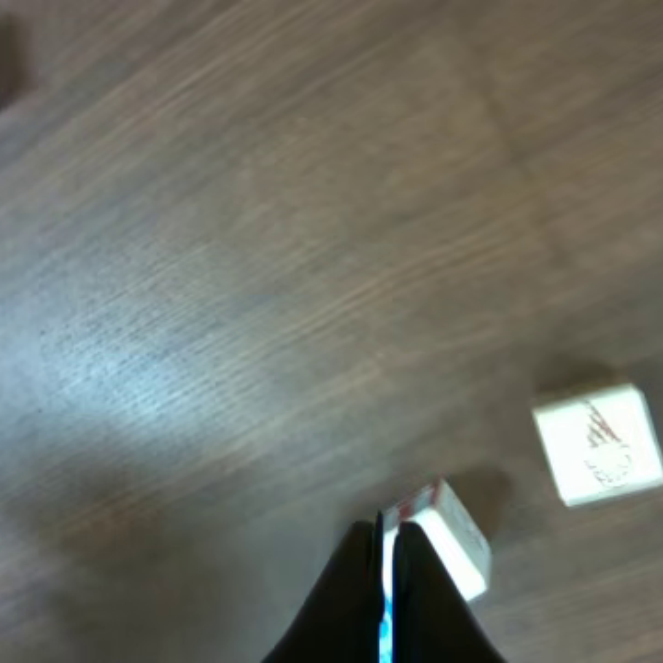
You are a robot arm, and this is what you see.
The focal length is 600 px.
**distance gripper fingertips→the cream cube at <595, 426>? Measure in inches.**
4.0 in.

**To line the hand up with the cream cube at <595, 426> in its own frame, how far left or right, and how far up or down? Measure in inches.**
2.4 in to the right and 1.0 in down.

